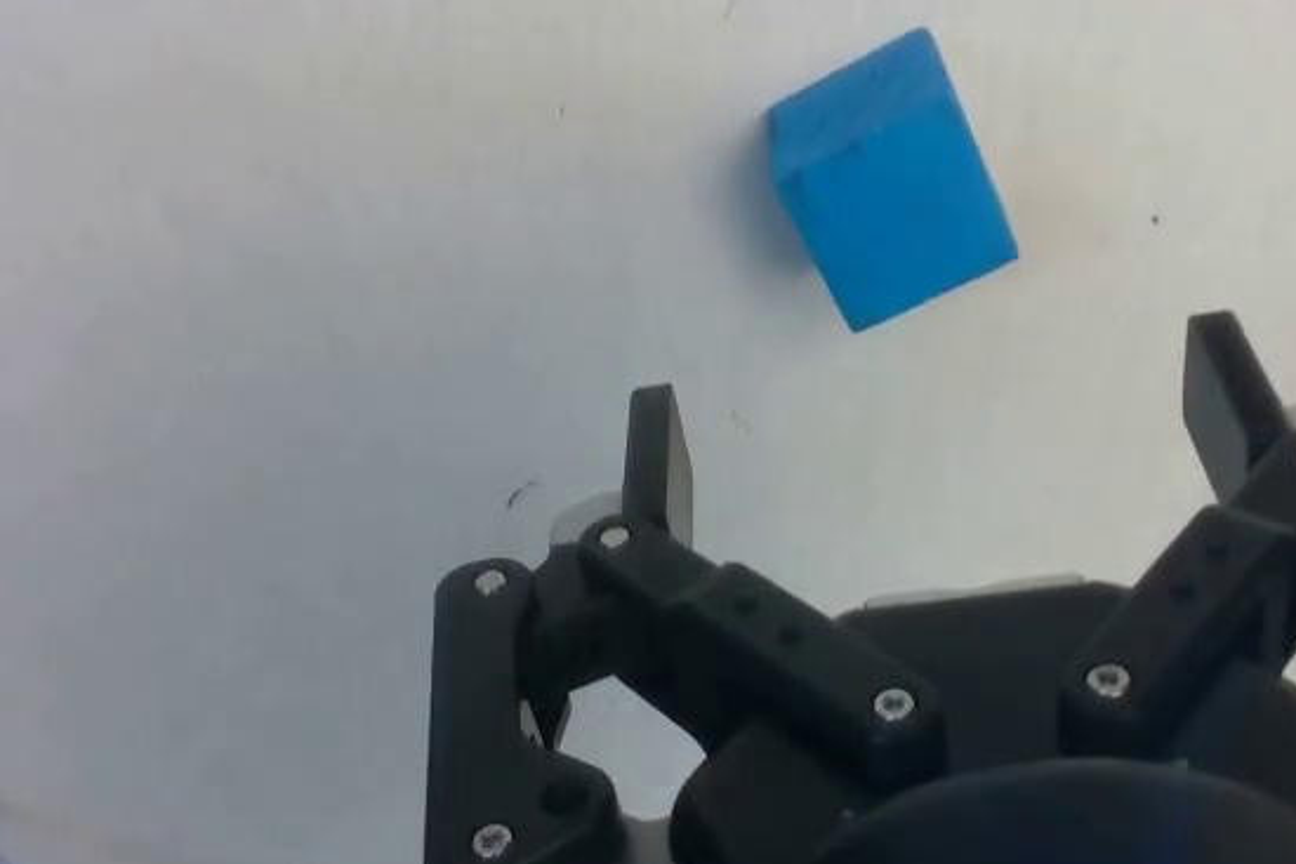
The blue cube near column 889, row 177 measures 0.049 meters across.
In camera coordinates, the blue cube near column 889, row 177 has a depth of 0.359 meters.
